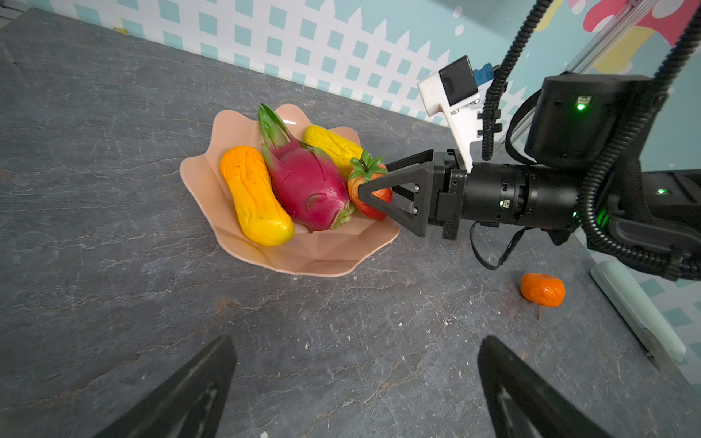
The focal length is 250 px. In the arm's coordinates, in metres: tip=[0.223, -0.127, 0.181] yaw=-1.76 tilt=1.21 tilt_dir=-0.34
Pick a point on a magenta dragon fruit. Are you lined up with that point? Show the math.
Magenta dragon fruit: pixel (310, 187)
Where the gripper would land if lowered straight down: (278, 403)
Gap right in the picture ≈ -0.011 m, after correcting for the viewing angle (in raw pixels, the point is right of the landing spot)
Gap up in the picture ≈ 0.173 m
Picture right, in the arm's axes = (cos(yaw), sin(yaw)) = (cos(-1.76), sin(-1.76)) = (-0.188, -0.982)
Picture up, in the arm's axes = (-sin(yaw), cos(yaw)) = (0.982, -0.188)
Move = gap right × picture right + gap up × picture up = -0.011 × (-0.188, -0.982) + 0.173 × (0.982, -0.188) = (0.172, -0.022) m
Goal = tip + move = (0.223, -0.127) + (0.172, -0.022) = (0.395, -0.149) m
Distance to move = √(0.172² + (-0.022)²) = 0.173 m
Lined up (within 0.02 m)? 0.173 ≥ 0.02, so no
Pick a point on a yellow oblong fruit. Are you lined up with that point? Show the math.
Yellow oblong fruit: pixel (266, 224)
Where the gripper would land if lowered straight down: (278, 403)
Gap right in the picture ≈ -0.045 m
Gap up in the picture ≈ 0.131 m
Picture right, in the arm's axes = (cos(yaw), sin(yaw)) = (cos(-1.76), sin(-1.76)) = (-0.188, -0.982)
Picture up, in the arm's axes = (-sin(yaw), cos(yaw)) = (0.982, -0.188)
Move = gap right × picture right + gap up × picture up = -0.045 × (-0.188, -0.982) + 0.131 × (0.982, -0.188) = (0.137, 0.020) m
Goal = tip + move = (0.223, -0.127) + (0.137, 0.020) = (0.360, -0.107) m
Distance to move = √(0.137² + 0.020²) = 0.138 m
Lined up (within 0.02 m)? 0.138 ≥ 0.02, so no
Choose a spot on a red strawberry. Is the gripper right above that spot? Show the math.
Red strawberry: pixel (368, 168)
Where the gripper would land if lowered straight down: (278, 403)
Gap right in the picture ≈ 0.045 m
Gap up in the picture ≈ 0.190 m
Picture right, in the arm's axes = (cos(yaw), sin(yaw)) = (cos(-1.76), sin(-1.76)) = (-0.188, -0.982)
Picture up, in the arm's axes = (-sin(yaw), cos(yaw)) = (0.982, -0.188)
Move = gap right × picture right + gap up × picture up = 0.045 × (-0.188, -0.982) + 0.190 × (0.982, -0.188) = (0.178, -0.080) m
Goal = tip + move = (0.223, -0.127) + (0.178, -0.080) = (0.401, -0.207) m
Distance to move = √(0.178² + (-0.080)²) = 0.195 m
Lined up (within 0.02 m)? 0.195 ≥ 0.02, so no
